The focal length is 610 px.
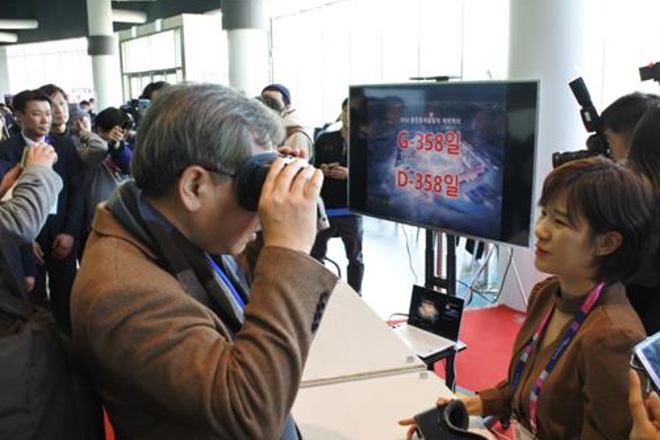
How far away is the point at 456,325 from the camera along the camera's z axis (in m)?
1.90

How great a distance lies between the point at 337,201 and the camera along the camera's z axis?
389cm

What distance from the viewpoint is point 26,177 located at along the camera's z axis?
2.23m

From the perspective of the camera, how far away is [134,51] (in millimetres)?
14320

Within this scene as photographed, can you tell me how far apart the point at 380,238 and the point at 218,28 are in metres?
6.48

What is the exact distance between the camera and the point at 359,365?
5.35ft

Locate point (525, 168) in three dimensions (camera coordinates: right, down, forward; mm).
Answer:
(634, -166, 1959)

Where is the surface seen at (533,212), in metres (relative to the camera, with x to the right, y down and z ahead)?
(0.66, -0.03, 1.97)

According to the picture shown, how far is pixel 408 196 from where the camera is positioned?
229cm

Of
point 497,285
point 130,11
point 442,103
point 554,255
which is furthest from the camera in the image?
point 130,11

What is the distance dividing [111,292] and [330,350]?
103cm

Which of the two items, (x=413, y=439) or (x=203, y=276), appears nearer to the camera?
(x=203, y=276)

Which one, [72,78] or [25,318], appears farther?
[72,78]

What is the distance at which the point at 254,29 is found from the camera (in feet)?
28.7

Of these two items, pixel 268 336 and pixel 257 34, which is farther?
pixel 257 34

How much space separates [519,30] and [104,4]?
12021 millimetres

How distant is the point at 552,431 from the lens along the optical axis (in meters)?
1.25

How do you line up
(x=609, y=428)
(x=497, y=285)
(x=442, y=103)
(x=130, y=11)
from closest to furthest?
(x=609, y=428)
(x=442, y=103)
(x=497, y=285)
(x=130, y=11)

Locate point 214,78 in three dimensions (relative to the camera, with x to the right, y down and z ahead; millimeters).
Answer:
(-2039, -2519, 10771)

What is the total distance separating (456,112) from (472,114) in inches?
2.4

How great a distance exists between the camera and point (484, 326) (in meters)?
3.63

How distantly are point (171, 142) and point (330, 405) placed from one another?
844mm

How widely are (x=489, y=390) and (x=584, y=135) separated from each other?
7.89 ft
